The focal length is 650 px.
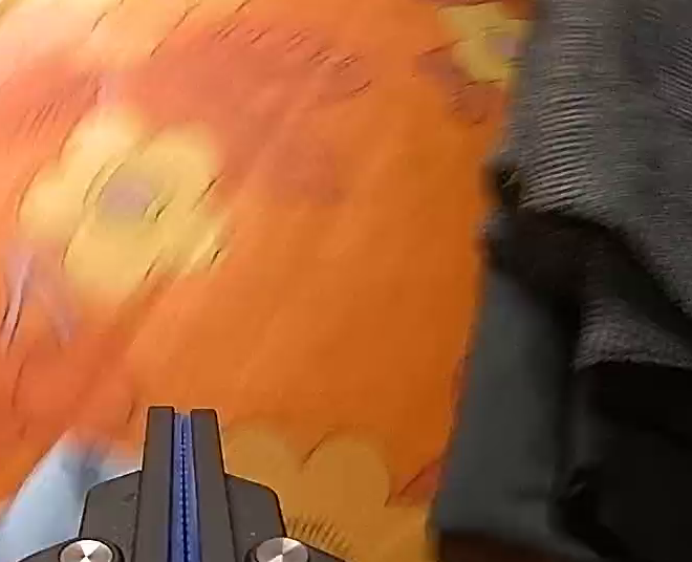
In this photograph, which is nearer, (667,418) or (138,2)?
(667,418)

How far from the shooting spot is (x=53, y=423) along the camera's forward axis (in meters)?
0.181

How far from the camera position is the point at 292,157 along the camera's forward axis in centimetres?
24.3

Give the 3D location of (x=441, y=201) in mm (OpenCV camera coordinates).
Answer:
(39, -31, 258)

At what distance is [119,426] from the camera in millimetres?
187

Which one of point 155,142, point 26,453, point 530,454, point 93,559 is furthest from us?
point 155,142

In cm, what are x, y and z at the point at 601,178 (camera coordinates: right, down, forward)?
(7.8, -2.9, 18.2)

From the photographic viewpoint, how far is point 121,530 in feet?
0.291

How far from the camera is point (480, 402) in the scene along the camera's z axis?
0.215 meters

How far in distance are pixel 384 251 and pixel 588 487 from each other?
112 mm

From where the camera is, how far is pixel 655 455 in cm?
19.2

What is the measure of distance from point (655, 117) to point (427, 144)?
0.100 metres

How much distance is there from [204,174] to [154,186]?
0.019m

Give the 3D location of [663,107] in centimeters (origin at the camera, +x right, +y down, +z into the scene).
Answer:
(11.7, -5.8, 20.6)

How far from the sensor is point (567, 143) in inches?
7.53

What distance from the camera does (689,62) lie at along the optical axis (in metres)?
0.226

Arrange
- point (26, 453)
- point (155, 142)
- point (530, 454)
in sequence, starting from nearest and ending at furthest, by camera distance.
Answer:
point (26, 453) < point (530, 454) < point (155, 142)

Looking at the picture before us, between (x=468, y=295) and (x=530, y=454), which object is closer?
(x=530, y=454)

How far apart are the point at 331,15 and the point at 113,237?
149 mm

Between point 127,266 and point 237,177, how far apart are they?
54 mm

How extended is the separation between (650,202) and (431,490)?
117 mm

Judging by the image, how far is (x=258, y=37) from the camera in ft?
0.860
